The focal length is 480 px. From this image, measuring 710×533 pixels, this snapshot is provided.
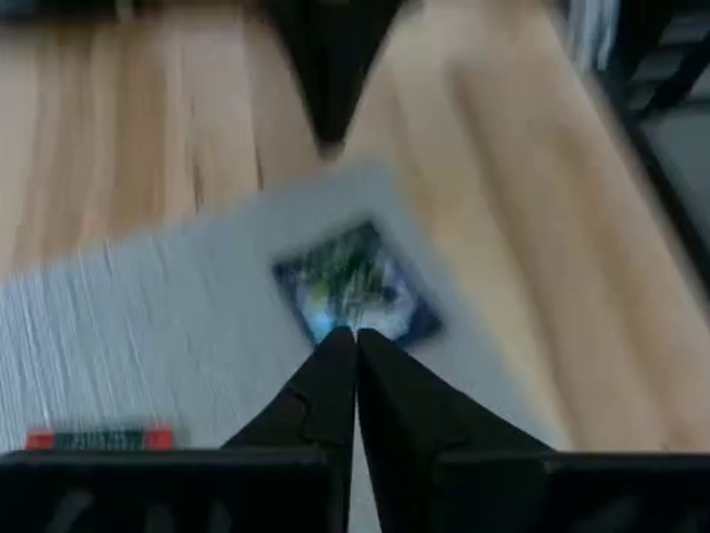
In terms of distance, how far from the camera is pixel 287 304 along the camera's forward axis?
0.794 ft

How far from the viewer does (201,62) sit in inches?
12.18

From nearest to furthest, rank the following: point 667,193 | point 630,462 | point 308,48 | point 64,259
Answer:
1. point 630,462
2. point 308,48
3. point 64,259
4. point 667,193

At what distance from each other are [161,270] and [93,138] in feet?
0.341

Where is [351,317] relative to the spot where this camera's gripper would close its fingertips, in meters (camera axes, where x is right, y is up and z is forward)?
(-0.004, -0.005, 0.132)

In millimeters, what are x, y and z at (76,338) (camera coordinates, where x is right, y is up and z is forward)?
(-139, -36, 228)

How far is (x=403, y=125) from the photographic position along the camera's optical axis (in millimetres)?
296

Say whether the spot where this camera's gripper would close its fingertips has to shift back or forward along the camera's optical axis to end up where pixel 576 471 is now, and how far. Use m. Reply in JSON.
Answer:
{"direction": "back", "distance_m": 0.074}

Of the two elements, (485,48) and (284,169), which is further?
(485,48)

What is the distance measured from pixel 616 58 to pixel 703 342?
0.195 metres

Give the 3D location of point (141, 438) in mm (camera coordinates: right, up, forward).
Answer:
(-98, -79, 210)

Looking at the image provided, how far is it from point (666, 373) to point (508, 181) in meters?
0.125

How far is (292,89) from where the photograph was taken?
304mm

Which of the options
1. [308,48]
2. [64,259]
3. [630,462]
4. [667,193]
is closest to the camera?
[630,462]

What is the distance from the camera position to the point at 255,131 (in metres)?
0.288

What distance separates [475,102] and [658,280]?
14.5 centimetres

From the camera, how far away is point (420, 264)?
0.257m

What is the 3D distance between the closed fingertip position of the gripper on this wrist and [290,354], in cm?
12.8

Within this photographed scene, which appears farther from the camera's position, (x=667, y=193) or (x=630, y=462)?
(x=667, y=193)

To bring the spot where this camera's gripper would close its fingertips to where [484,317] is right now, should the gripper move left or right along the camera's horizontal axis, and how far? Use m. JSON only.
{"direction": "right", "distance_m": 0.063}

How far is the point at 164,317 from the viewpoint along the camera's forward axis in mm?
235

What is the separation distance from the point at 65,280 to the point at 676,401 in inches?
12.12

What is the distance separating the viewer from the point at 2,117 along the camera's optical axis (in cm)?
28.2

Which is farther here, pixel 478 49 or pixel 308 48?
pixel 478 49

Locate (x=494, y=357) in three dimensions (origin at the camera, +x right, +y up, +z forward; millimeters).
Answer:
(67, -44, 237)

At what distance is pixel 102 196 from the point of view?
0.863ft

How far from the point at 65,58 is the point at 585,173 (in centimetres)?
33.8
